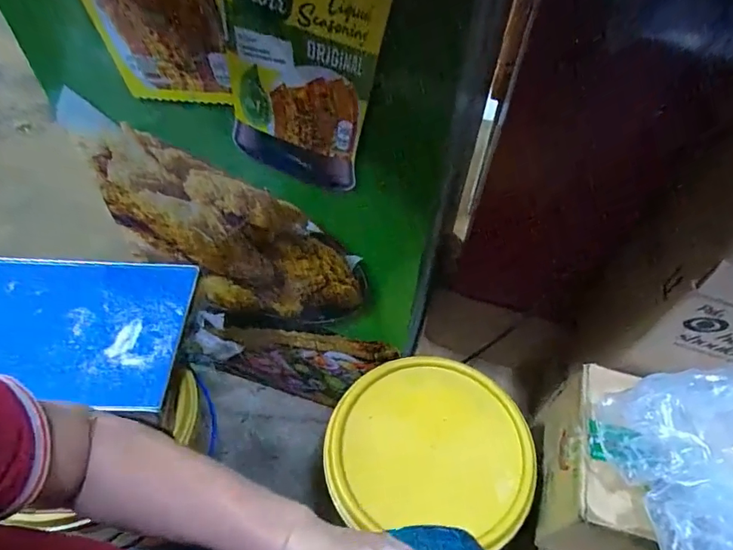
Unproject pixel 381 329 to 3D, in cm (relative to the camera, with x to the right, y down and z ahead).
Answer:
(2.4, 8.5, 70.2)

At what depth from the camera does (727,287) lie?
0.460m

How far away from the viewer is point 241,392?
0.996 metres

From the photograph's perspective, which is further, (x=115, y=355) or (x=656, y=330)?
(x=115, y=355)

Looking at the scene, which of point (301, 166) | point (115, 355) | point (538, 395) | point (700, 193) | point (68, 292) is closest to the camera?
point (301, 166)

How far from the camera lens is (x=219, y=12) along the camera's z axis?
1.381 feet

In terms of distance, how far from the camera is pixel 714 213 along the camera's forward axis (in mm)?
752

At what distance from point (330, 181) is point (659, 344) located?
431mm

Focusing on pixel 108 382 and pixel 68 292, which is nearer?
pixel 108 382

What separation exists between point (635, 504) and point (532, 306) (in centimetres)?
52.6

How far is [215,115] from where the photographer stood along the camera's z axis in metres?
0.524

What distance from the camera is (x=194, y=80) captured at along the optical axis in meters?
0.501

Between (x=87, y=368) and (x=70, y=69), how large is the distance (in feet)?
1.106

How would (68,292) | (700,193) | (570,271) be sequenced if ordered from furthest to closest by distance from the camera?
(570,271)
(700,193)
(68,292)

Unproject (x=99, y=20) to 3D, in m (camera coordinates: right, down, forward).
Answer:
(-0.249, -0.236, 0.474)

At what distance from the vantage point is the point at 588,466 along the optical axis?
511 mm

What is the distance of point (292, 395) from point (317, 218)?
1.751ft

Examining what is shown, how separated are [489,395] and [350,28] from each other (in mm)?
509

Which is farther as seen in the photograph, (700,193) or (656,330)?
(700,193)

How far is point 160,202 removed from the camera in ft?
2.159

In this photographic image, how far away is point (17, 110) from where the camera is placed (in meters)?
1.798

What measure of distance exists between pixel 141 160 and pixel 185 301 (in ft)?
0.612

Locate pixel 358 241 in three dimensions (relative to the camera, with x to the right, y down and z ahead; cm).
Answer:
(-0.9, -3.9, 58.4)
